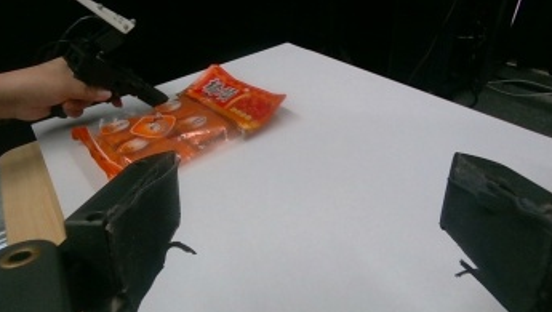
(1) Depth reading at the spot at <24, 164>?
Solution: 482 mm.
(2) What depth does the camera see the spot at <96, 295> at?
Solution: 67 mm.
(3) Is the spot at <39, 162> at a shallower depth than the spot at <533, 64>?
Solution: Yep.
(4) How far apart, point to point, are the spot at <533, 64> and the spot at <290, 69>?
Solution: 1972 mm.
